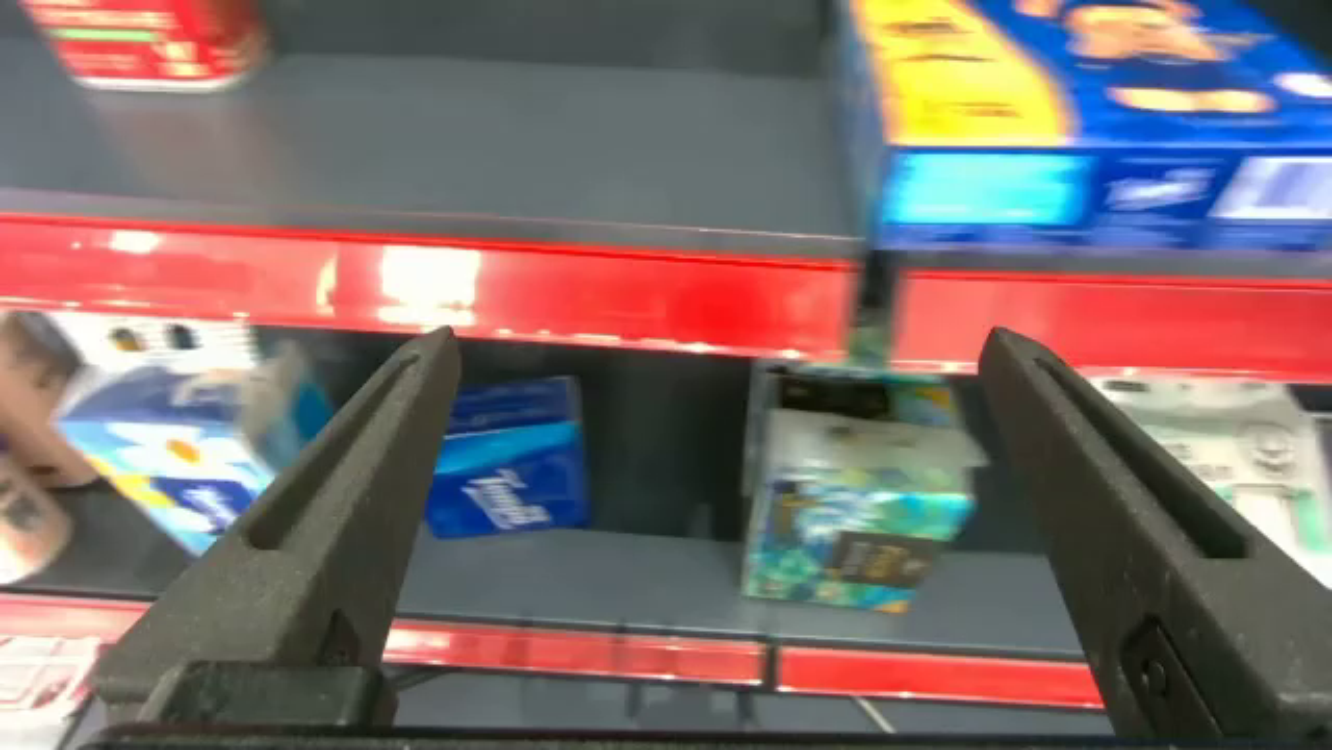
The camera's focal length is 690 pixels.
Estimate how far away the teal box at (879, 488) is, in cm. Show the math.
Actual size ≈ 14.2 cm
Endpoints: (753, 482), (975, 494)
Apparent size = √((975 - 753)² + (494 - 482)²) = 222 px
Distance = focal length · actual size / apparent size = 690 · 14.2 / 222 = 44.1 cm
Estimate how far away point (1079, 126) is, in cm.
22.3
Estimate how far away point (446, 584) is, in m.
0.601
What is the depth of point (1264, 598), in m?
0.074
